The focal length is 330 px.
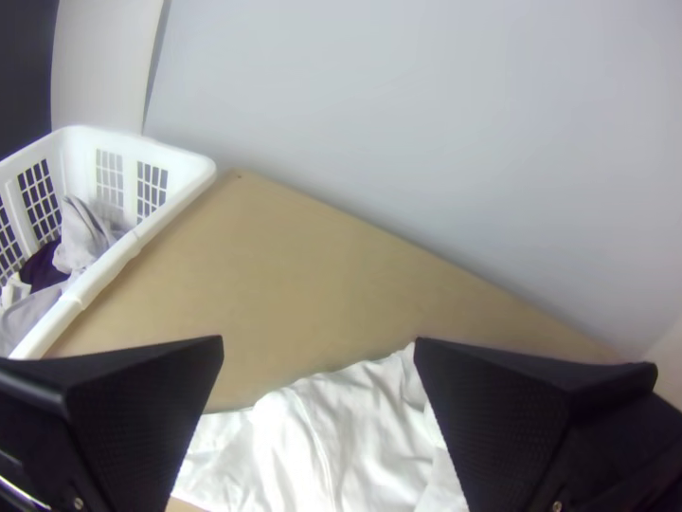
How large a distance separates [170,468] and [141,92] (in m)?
0.944

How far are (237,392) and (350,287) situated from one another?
0.209 meters

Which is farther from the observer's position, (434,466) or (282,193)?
(282,193)

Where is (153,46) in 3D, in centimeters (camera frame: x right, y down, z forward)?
(-46.5, -54.3, 61.0)

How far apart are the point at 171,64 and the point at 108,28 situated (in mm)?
296

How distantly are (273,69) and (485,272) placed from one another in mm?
685

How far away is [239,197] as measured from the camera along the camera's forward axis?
0.484 metres

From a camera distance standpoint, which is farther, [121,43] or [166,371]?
[121,43]

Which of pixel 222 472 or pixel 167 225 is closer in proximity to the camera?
pixel 222 472

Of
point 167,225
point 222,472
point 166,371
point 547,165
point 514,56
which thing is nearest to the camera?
point 166,371

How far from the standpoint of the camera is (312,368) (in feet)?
1.039

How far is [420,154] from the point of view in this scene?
647 millimetres

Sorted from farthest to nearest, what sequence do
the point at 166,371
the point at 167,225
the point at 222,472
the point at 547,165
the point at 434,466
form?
1. the point at 547,165
2. the point at 167,225
3. the point at 434,466
4. the point at 222,472
5. the point at 166,371

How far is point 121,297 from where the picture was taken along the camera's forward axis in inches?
11.14

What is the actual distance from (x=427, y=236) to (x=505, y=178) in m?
0.228

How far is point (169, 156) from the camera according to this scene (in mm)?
485

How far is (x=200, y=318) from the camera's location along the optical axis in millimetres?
307

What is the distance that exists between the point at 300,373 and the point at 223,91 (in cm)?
64.9

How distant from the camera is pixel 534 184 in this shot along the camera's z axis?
2.008 ft

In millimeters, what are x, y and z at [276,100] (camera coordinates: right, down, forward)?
(-136, -341, 646)

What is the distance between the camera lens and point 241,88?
0.644 m

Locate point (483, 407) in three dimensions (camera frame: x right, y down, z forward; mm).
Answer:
(36, 36, 69)

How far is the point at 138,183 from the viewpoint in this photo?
51.8 cm
